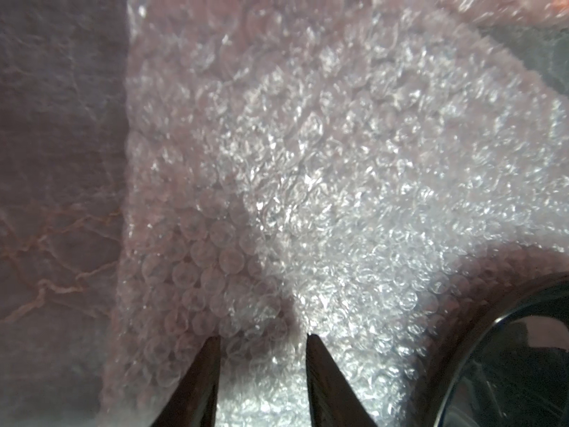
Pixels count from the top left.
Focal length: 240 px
depth reading for the point at (60,35) - 3 in.
the plate at (515,351) depth value - 5 in.
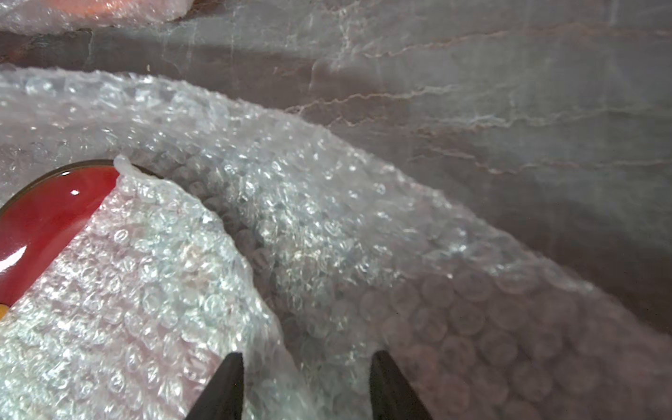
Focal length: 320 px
depth reading for the bubble wrap at (158,288) - 4 in.
the point at (71,176) depth value - 5 in.
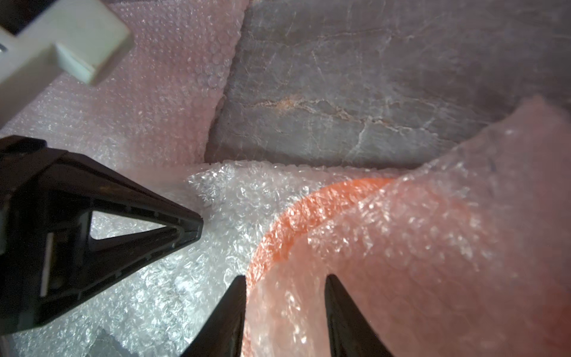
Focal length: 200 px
depth reading for the point at (90,246) - 4 in.
the orange plate at (293,216) depth value - 5 in.
